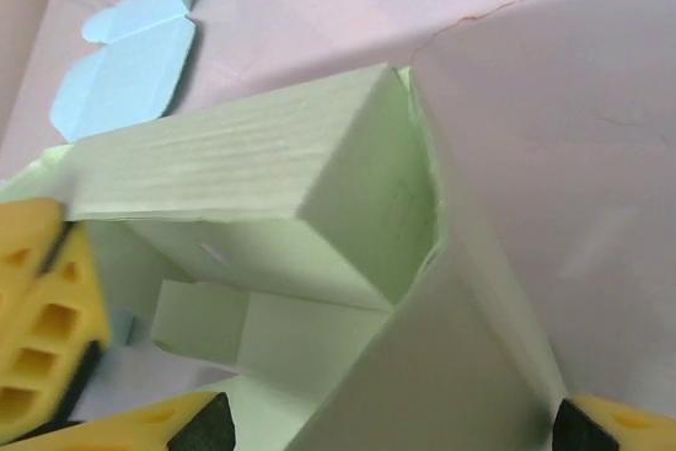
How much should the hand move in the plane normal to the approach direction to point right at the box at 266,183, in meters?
Left: 0.025 meters, then up: 0.041 meters
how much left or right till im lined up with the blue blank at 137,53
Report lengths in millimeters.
Left: 210 millimeters
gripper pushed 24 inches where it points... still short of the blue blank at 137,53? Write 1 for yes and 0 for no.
0
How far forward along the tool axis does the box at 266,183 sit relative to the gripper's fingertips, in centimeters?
1.9 centimeters
